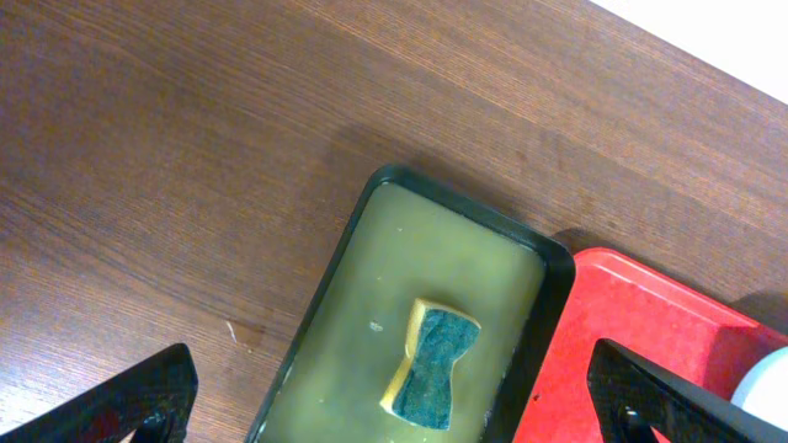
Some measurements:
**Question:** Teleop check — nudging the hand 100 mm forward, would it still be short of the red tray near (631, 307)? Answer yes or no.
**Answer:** yes

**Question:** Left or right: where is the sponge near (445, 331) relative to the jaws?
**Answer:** Hmm, right.

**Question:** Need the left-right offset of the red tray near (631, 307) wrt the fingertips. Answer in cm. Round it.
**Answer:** 22 cm to the right.

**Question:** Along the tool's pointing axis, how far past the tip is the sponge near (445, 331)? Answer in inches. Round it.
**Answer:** 7 in or so.

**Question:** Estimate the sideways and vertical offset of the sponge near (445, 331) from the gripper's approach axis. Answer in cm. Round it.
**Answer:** It's 4 cm to the right and 15 cm down in the gripper's frame.

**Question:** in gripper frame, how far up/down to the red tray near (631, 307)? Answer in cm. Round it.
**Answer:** Move the gripper 17 cm down.

